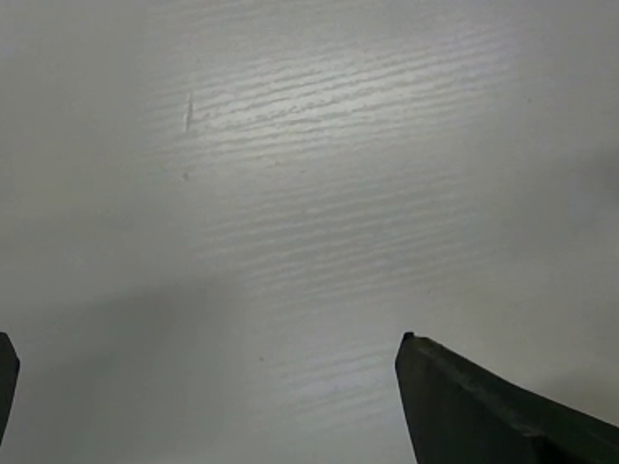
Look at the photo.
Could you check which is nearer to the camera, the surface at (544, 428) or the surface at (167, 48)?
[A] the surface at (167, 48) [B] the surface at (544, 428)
[B]
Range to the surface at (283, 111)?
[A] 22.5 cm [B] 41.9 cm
[A]
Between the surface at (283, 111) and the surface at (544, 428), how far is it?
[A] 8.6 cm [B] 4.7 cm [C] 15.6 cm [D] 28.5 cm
[C]
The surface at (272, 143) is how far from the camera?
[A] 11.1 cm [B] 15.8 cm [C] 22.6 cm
[C]
